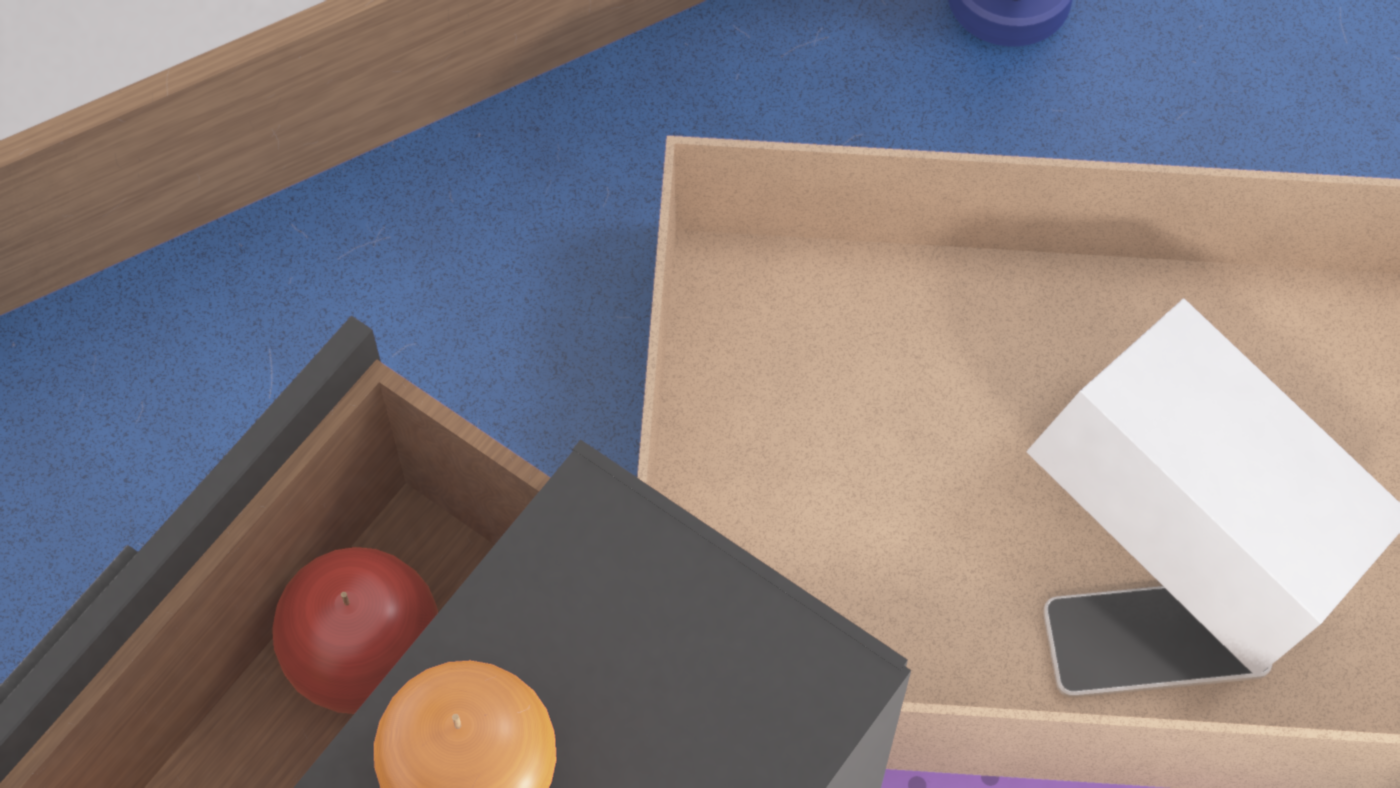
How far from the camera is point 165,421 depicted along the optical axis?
64.30 inches

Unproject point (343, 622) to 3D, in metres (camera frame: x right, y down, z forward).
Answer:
(-0.156, 0.100, 1.020)

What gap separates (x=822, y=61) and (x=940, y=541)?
400 millimetres

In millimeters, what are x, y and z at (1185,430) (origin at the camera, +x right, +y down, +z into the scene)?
(311, 23, 1495)

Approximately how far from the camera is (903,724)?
144.0 centimetres

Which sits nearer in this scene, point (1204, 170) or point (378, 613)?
point (378, 613)

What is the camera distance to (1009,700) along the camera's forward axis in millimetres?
1543

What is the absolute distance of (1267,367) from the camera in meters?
1.65

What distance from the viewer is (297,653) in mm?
1026

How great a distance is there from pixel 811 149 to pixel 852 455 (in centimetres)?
21.3

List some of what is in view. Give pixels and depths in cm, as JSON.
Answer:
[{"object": "phone", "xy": [1133, 644], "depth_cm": 155.2}]

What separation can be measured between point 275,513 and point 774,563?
0.62 meters

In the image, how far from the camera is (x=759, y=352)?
5.434 feet

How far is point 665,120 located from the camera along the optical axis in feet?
5.72

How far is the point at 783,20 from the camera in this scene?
1785 millimetres

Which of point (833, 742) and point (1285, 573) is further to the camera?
point (1285, 573)

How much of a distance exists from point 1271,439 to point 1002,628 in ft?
0.71

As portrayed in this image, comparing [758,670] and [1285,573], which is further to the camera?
[1285,573]
